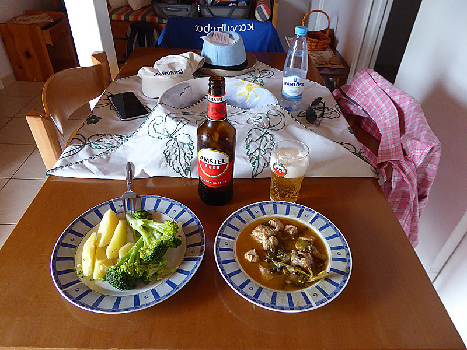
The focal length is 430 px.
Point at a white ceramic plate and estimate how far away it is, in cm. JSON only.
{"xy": [142, 291], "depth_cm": 65.2}
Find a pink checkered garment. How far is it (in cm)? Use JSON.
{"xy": [396, 142], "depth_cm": 105.7}
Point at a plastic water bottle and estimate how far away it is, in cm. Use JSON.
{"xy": [295, 71], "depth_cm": 120.5}
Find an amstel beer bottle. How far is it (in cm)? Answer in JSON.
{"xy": [216, 147], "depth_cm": 77.5}
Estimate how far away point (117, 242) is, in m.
0.698
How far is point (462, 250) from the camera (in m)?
1.234
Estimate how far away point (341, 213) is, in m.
0.821
